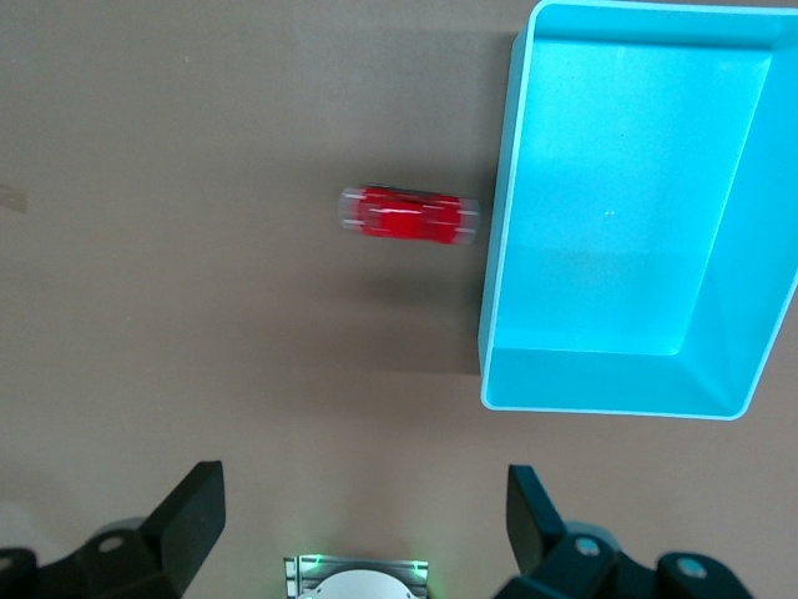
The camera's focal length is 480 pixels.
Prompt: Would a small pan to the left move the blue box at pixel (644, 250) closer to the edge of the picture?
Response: yes

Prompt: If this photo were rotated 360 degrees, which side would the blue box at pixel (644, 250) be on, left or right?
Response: right

